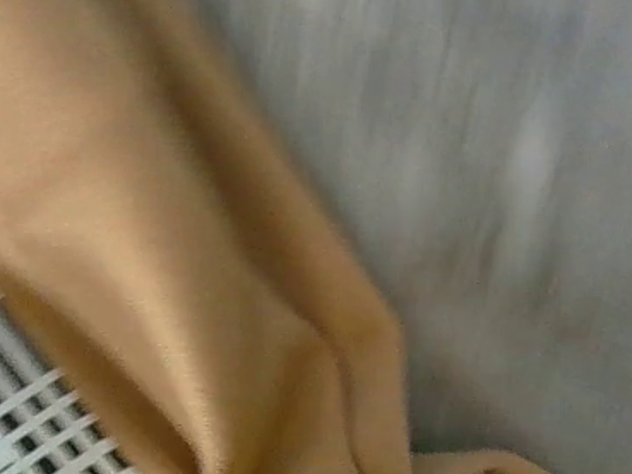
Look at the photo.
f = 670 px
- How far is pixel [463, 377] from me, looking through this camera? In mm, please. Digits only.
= 82
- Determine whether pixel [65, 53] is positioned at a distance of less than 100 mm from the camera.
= Yes.
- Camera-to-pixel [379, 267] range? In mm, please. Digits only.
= 81
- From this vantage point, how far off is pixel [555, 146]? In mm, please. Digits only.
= 72
